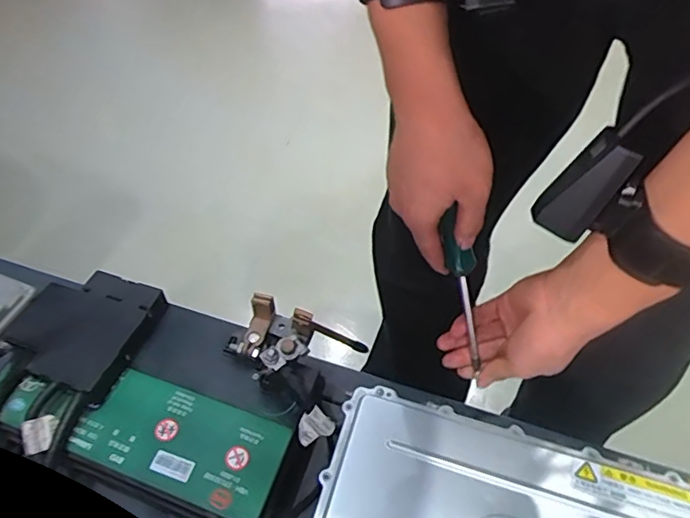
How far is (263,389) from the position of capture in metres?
0.583

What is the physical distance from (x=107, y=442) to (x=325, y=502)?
23.4cm

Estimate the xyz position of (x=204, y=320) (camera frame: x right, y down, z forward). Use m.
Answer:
(-0.169, 0.073, 0.630)

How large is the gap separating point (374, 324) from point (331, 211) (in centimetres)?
32.9

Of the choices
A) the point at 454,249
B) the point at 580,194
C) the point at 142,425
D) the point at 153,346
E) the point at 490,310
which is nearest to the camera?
the point at 580,194

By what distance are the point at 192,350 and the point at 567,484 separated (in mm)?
404

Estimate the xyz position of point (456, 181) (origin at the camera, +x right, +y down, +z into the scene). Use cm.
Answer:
(7.7, -5.4, 37.9)

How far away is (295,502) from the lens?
0.560m

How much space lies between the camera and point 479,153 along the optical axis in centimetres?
37.6

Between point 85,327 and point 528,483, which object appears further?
point 85,327

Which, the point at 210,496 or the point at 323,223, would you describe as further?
the point at 323,223

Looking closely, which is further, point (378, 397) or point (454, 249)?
point (378, 397)

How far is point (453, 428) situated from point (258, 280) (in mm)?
946

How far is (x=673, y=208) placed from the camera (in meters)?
0.312

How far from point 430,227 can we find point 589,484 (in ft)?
0.974

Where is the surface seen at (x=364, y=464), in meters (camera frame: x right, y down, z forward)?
(0.018, 0.196, 0.513)

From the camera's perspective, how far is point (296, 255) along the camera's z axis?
4.670 ft

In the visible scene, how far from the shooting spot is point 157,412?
0.557 meters

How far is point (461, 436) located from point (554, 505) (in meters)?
0.095

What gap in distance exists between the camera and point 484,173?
38.0 cm

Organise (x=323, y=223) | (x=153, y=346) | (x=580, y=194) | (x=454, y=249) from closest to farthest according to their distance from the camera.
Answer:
(x=580, y=194)
(x=454, y=249)
(x=153, y=346)
(x=323, y=223)

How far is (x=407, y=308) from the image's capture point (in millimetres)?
739

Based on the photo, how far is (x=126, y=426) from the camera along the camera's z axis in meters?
0.548
